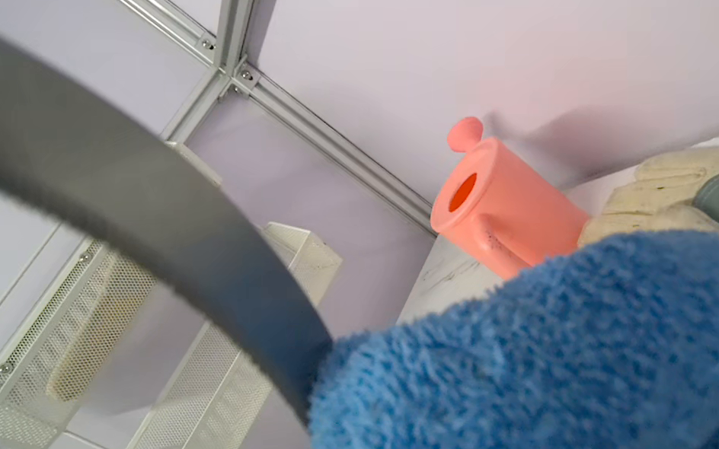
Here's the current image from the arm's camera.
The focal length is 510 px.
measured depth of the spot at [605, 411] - 6cm
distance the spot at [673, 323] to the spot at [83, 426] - 74cm
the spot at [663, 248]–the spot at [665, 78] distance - 40cm
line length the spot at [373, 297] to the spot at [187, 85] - 39cm
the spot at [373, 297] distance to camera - 81cm
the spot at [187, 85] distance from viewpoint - 76cm
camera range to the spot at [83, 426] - 66cm
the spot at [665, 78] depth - 39cm
